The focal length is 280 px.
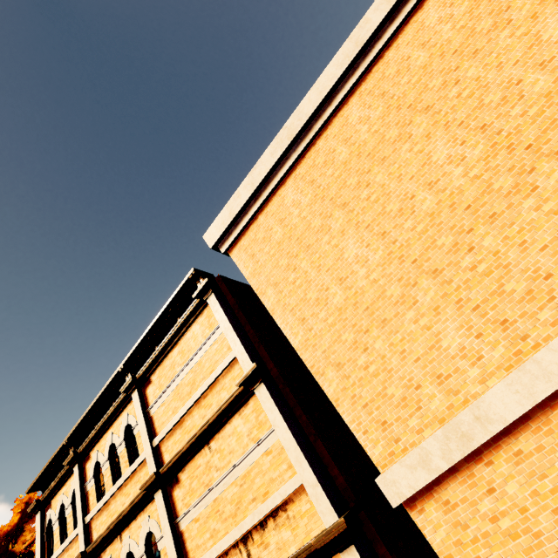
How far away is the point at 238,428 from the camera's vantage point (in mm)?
6039

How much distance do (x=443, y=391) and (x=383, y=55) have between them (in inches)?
278

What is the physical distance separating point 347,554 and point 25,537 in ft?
50.4

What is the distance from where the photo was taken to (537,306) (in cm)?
373

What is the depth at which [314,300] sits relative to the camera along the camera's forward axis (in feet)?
18.9

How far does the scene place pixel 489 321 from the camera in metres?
3.99

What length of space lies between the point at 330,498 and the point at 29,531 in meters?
15.2

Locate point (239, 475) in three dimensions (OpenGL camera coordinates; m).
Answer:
(-0.81, -4.03, -5.71)

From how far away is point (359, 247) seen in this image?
5.46 m

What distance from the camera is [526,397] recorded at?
11.5 ft

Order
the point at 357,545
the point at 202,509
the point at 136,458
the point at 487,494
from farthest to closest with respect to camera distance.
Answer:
the point at 136,458 > the point at 202,509 > the point at 357,545 > the point at 487,494

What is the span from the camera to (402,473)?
4.06 meters

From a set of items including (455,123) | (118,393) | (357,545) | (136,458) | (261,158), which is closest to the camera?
(357,545)

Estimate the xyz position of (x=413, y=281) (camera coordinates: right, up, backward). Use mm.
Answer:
(2280, -37, -4723)

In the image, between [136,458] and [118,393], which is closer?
[136,458]

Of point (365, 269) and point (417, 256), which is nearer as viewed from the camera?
point (417, 256)

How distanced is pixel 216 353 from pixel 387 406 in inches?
164

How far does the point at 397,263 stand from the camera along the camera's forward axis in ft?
16.3

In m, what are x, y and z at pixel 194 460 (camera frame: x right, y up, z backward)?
(-1.97, -4.26, -6.54)

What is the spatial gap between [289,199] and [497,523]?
6.53 metres

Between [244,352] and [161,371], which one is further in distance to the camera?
[161,371]

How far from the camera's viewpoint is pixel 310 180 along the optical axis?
21.8 feet

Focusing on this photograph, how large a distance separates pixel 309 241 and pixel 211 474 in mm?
5589
